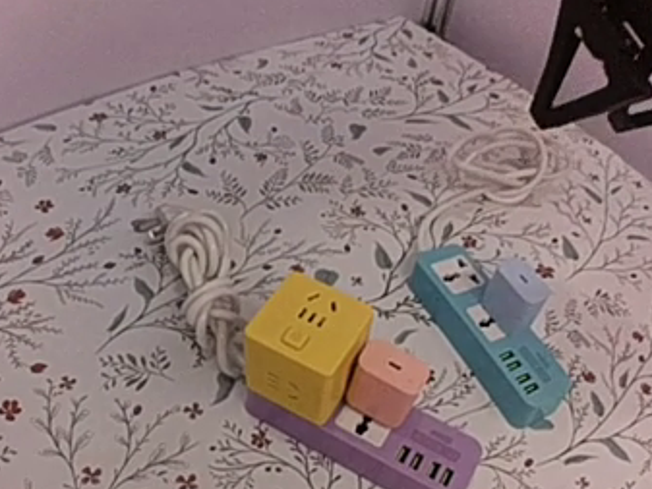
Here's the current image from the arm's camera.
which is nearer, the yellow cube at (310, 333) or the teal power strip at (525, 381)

The yellow cube

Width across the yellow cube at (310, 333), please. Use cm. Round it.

7 centimeters

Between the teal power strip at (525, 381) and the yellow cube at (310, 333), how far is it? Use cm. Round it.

18 centimeters

